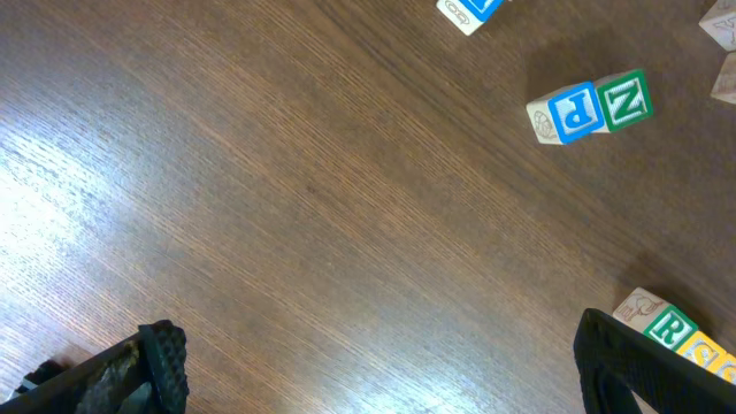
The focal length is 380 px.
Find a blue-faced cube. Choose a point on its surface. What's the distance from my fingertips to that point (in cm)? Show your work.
Where the fingertips would meet: at (364, 339), depth ≈ 9.5 cm
Blue-faced cube: at (566, 115), depth ≈ 22.9 cm
Ahead = object depth − fingertip depth = 22.9 − 9.5 = 13.4 cm
Right of the fingertips ≈ 12.3 cm
Down from the fingertips ≈ -9.0 cm
Total distance = √(ahead² + right² + down²) = √(13.4² + 12.3² + (-9.0)²) = 20.3 cm
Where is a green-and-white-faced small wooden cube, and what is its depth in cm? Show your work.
Position in the image: (622, 90)
Opposite edges: (614, 74), (626, 127)
Apparent size = √((626 − 614)² + (127 − 74)²) = 54 px
True size ≈ 3.3 cm
Distance = focal length × true size / apparent size = 380 × 3.3 / 54 = 23.2 cm
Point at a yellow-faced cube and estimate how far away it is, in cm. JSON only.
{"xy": [698, 350], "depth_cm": 26.2}
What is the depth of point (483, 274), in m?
0.28
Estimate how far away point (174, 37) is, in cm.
24.3
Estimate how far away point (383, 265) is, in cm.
27.6
